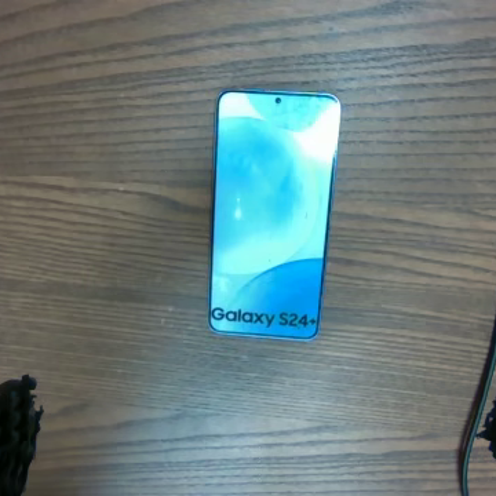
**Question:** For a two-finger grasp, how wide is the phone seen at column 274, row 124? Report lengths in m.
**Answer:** Best guess: 0.073 meters.

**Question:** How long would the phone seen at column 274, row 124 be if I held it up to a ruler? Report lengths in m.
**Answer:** It's 0.156 meters long.

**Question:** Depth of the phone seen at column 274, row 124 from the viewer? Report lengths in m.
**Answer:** 0.271 meters from the camera.

